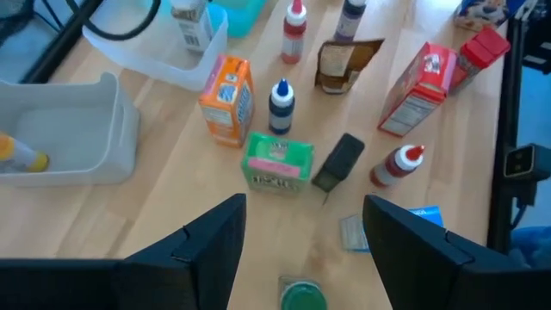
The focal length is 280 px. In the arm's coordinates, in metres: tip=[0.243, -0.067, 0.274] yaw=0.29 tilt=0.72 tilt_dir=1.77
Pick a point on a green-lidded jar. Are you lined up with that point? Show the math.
Green-lidded jar: pixel (303, 297)
Going straight down, the gripper lands at: (269, 248)
Error right in the picture ≈ 0.028 m
Error up in the picture ≈ -0.050 m
Picture right, in the arm's axes = (cos(yaw), sin(yaw)) = (cos(0.29), sin(0.29)) = (0.958, 0.286)
Picture up, in the arm's axes = (-sin(yaw), cos(yaw)) = (-0.286, 0.958)
Move = error right · picture right + error up · picture up = 0.028 · (0.958, 0.286) + (-0.050) · (-0.286, 0.958) = (0.041, -0.040) m
Goal = tip + move = (0.243, -0.067) + (0.041, -0.040) = (0.284, -0.107) m
Distance to move = √(0.041² + (-0.040)²) = 0.057 m
Lined up (within 0.02 m)? 0.057 ≥ 0.02, so no
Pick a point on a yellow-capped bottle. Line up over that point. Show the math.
Yellow-capped bottle: pixel (21, 158)
Going straight down, the gripper lands at: (269, 248)
Error right in the picture ≈ -0.325 m
Error up in the picture ≈ 0.106 m
Picture right, in the arm's axes = (cos(yaw), sin(yaw)) = (cos(0.29), sin(0.29)) = (0.958, 0.286)
Picture up, in the arm's axes = (-sin(yaw), cos(yaw)) = (-0.286, 0.958)
Move = error right · picture right + error up · picture up = -0.325 · (0.958, 0.286) + 0.106 · (-0.286, 0.958) = (-0.342, 0.009) m
Goal = tip + move = (0.243, -0.067) + (-0.342, 0.009) = (-0.099, -0.058) m
Distance to move = √((-0.342)² + 0.009²) = 0.342 m
Lined up before moving (within 0.02 m)? 0.342 ≥ 0.02, so no
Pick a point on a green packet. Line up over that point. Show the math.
Green packet: pixel (278, 158)
Going straight down, the gripper lands at: (269, 248)
Error right in the picture ≈ 0.002 m
Error up in the picture ≈ 0.081 m
Picture right, in the arm's axes = (cos(yaw), sin(yaw)) = (cos(0.29), sin(0.29)) = (0.958, 0.286)
Picture up, in the arm's axes = (-sin(yaw), cos(yaw)) = (-0.286, 0.958)
Move = error right · picture right + error up · picture up = 0.002 · (0.958, 0.286) + 0.081 · (-0.286, 0.958) = (-0.021, 0.078) m
Goal = tip + move = (0.243, -0.067) + (-0.021, 0.078) = (0.222, 0.011) m
Distance to move = √((-0.021)² + 0.078²) = 0.081 m
Lined up before moving (within 0.02 m)? 0.081 ≥ 0.02, so no
